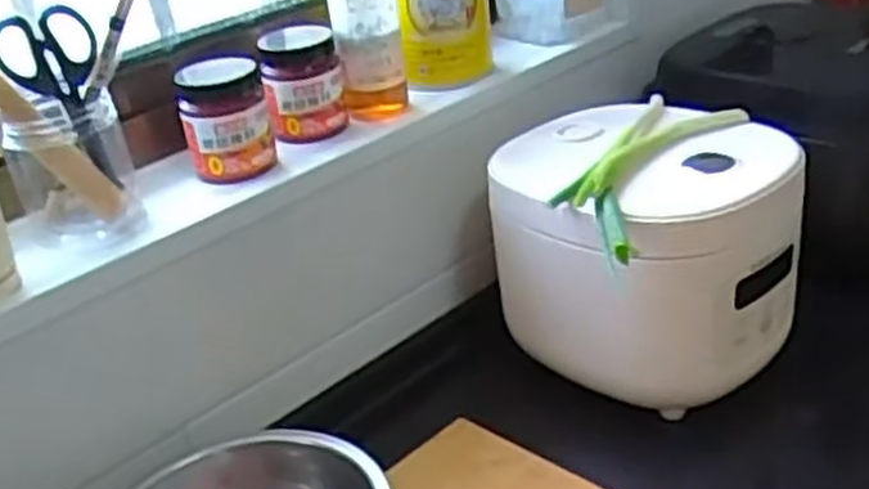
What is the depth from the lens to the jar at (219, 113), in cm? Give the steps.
Opposite edges: (212, 58), (239, 182)
Actual span parallel to the image plane: about 10.2 cm
Span in pixels = sqrt((239 - 212)^2 + (182 - 58)^2) = 127 px
Focal length: about 940 px
Depth = focal length * actual span / span in pixels = 940 * 10.2 / 127 = 75.5 cm
